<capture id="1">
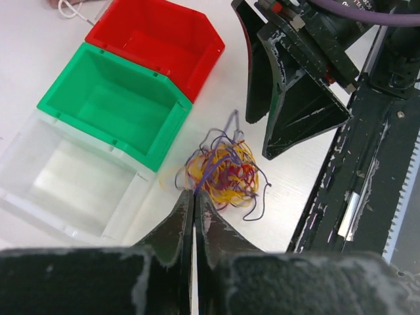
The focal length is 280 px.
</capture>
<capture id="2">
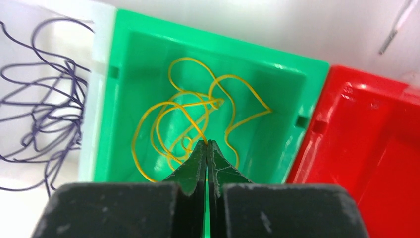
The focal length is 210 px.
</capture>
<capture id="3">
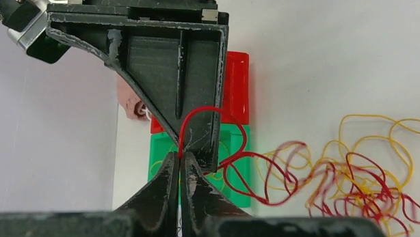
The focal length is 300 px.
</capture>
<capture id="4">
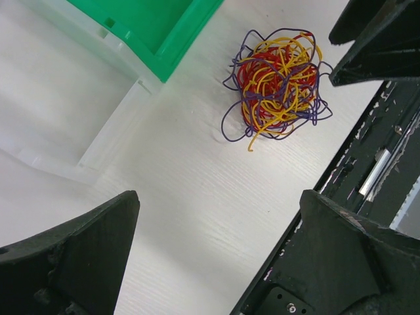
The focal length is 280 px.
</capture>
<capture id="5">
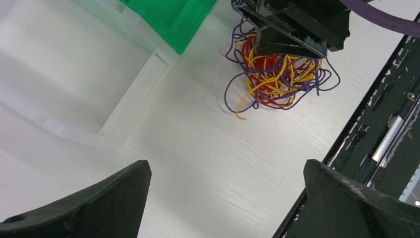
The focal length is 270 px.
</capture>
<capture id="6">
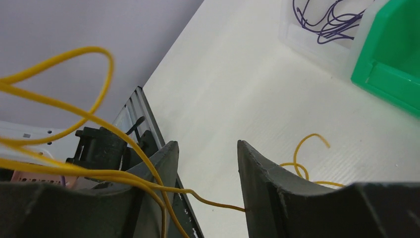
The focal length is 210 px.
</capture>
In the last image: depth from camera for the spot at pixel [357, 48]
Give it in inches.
7.6

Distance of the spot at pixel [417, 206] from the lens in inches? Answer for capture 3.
12.6

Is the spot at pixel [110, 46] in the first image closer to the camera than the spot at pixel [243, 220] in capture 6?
nope

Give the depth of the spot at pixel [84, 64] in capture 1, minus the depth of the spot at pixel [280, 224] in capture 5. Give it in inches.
3.4

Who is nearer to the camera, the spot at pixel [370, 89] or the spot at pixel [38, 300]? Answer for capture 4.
spot at pixel [38, 300]

